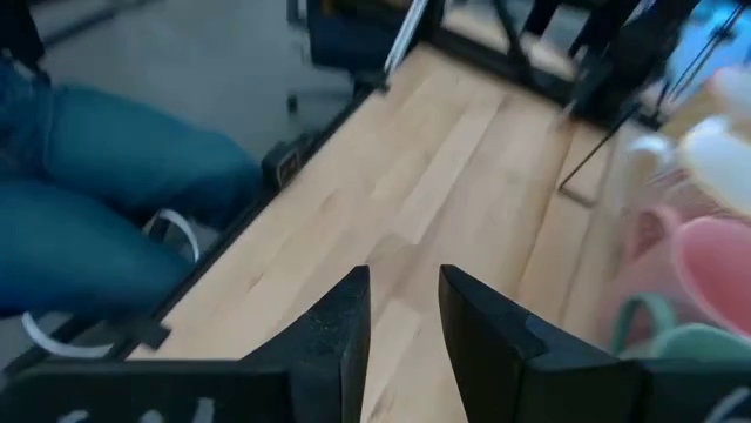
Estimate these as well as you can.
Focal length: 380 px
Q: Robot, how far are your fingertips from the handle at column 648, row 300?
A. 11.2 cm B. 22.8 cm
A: B.
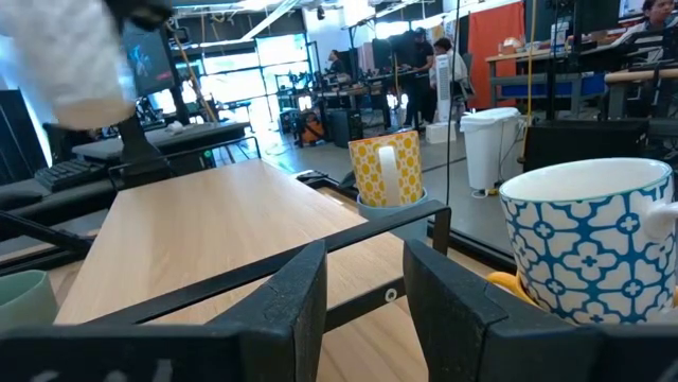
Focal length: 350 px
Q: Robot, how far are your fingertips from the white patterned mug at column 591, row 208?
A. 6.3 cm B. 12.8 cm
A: B.
